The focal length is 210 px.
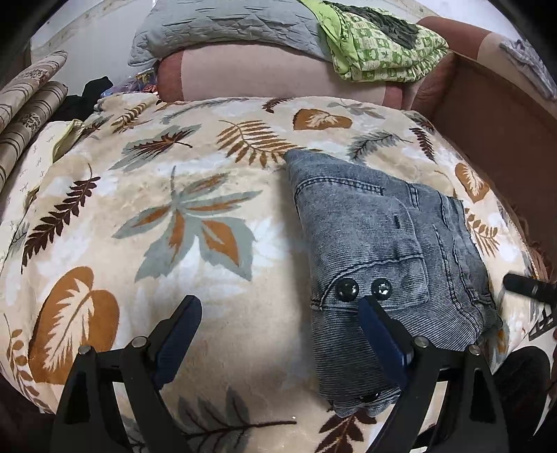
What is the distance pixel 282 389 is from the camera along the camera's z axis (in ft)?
0.396

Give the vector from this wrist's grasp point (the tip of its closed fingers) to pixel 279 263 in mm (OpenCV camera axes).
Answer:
(2, -14, 53)

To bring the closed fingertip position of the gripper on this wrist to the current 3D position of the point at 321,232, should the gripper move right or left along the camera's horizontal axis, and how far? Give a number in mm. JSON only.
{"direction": "right", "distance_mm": 31}

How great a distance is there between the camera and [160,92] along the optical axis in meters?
0.465

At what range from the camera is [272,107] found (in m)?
0.414

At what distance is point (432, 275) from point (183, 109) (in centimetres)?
55.0

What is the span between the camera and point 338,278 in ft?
0.414

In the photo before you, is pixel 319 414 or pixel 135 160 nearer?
pixel 319 414

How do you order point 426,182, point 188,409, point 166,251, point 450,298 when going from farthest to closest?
point 426,182, point 166,251, point 450,298, point 188,409

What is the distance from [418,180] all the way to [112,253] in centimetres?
41.2

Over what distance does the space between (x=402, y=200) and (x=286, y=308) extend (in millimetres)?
152

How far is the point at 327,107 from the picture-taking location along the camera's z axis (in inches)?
17.59

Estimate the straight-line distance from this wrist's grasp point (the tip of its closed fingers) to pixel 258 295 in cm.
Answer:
3.7

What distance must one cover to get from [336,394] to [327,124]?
430 millimetres

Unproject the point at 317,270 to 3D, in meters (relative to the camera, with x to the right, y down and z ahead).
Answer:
(0.026, 0.021, 0.139)

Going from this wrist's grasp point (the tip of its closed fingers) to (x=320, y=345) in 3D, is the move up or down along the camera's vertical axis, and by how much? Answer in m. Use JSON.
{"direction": "down", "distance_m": 0.031}

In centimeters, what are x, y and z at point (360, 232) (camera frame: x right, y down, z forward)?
(5.8, -0.4, 14.1)

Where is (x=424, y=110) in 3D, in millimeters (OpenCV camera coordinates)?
(546, -477, 543)

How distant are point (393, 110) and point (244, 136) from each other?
20.10 inches

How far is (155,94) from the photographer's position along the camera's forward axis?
46.5 centimetres

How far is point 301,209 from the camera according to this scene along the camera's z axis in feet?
0.580

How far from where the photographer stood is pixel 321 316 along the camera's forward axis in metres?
0.126

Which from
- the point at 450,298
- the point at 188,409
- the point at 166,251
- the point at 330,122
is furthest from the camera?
the point at 330,122

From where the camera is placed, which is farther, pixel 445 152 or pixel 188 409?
pixel 445 152

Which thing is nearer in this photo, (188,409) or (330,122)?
(188,409)

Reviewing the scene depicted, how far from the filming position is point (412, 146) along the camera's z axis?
0.371 m

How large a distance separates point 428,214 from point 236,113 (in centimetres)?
38.9
